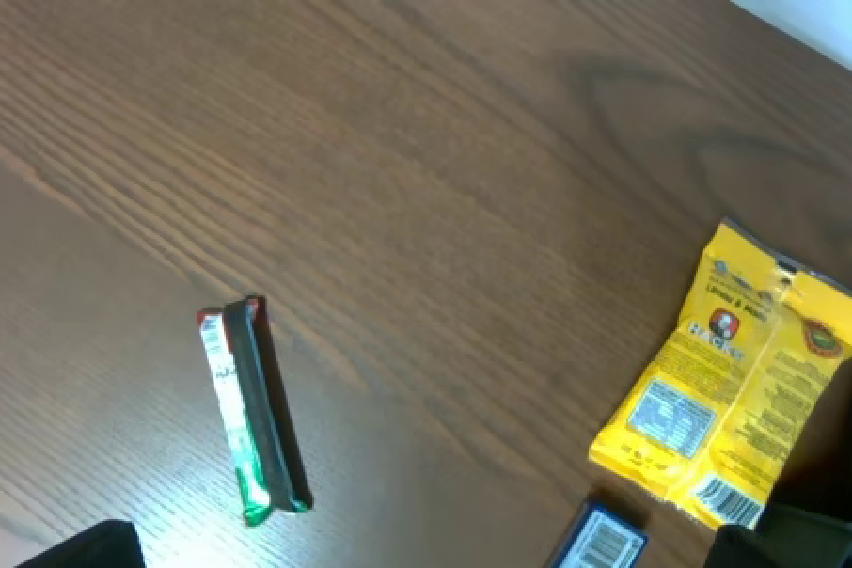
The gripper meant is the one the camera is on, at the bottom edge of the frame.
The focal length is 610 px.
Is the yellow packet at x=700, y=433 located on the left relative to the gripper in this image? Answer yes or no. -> No.
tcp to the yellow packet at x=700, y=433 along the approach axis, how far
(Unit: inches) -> 9 in.
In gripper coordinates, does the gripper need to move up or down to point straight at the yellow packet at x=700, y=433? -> Down.
